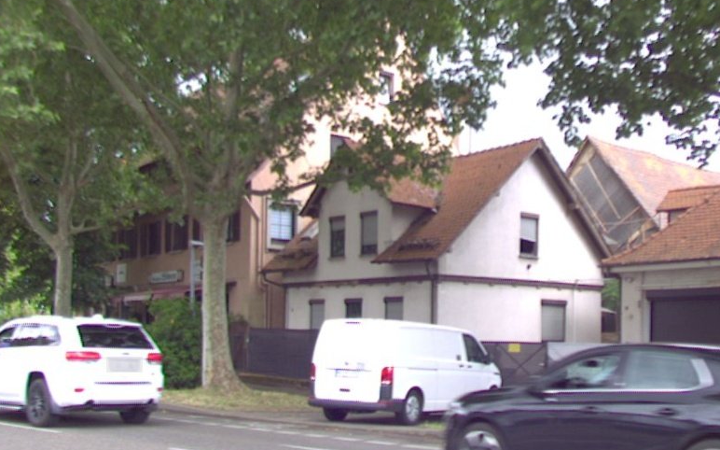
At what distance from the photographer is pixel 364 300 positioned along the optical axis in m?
28.6

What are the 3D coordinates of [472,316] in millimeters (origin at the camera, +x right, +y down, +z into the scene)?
(3291, 2587, 26792)

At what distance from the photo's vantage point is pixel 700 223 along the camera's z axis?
26.9 m

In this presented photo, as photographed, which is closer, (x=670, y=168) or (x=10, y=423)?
(x=10, y=423)

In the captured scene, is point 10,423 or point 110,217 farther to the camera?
point 110,217

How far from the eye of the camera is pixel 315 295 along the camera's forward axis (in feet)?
101

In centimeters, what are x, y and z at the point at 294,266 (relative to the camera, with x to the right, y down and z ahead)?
(-214, 136, 3085)

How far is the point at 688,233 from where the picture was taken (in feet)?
88.4

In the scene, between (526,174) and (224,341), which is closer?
(224,341)

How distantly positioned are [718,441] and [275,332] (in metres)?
23.0

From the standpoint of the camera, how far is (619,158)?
130 feet

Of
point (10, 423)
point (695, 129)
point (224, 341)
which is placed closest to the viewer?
point (10, 423)

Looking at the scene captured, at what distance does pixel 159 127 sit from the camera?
20444 mm

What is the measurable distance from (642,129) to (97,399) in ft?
38.8

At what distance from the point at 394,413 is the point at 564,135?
6.63 m

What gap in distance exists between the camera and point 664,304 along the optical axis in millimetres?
26777

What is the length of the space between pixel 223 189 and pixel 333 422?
7.38 meters

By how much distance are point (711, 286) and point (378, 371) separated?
42.6 ft

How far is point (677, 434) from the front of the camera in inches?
310

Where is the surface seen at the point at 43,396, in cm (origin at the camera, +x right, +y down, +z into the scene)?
(-496, 264, 1493)

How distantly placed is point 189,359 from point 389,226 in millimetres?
13501

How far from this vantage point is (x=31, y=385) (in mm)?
15093

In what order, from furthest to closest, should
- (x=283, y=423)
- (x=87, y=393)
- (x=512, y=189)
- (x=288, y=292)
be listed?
(x=288, y=292)
(x=512, y=189)
(x=283, y=423)
(x=87, y=393)
